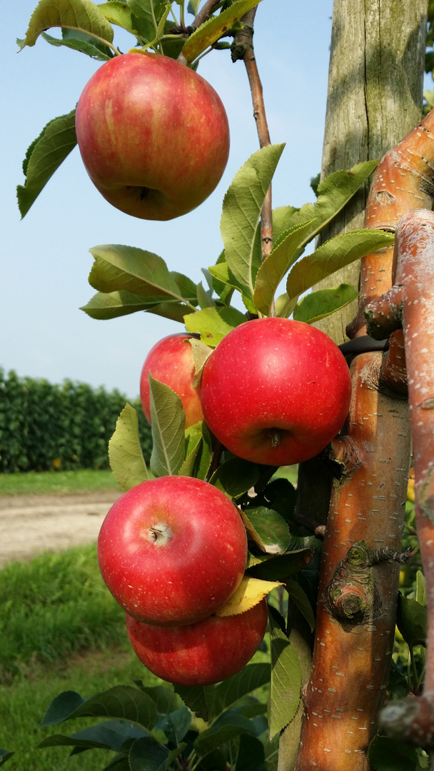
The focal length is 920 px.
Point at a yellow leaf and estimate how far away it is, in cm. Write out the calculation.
Location: (247, 596)
Endpoints: (215, 615), (278, 581)
Span in pixels = sqrt((278 - 215)**2 + (615 - 581)**2) = 72 px
True span ~ 3.2 cm
Depth = focal length * true span / span in pixels = 920 * 3.2 / 72 = 40.9 cm
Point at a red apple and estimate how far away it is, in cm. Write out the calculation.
Location: (151, 135)
Endpoints: (117, 56), (185, 213)
Span in pixels = sqrt((185 - 117)**2 + (213 - 56)**2) = 171 px
True span ~ 8.6 cm
Depth = focal length * true span / span in pixels = 920 * 8.6 / 171 = 46.3 cm
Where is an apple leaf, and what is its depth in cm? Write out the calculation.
Location: (247, 213)
Endpoints: (245, 292), (262, 147)
Span in pixels = sqrt((262 - 245)**2 + (292 - 147)**2) = 146 px
True span ~ 7.5 cm
Depth = focal length * true span / span in pixels = 920 * 7.5 / 146 = 47.3 cm
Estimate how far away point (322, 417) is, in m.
0.413
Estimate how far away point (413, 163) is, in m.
0.478
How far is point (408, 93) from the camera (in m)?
0.532
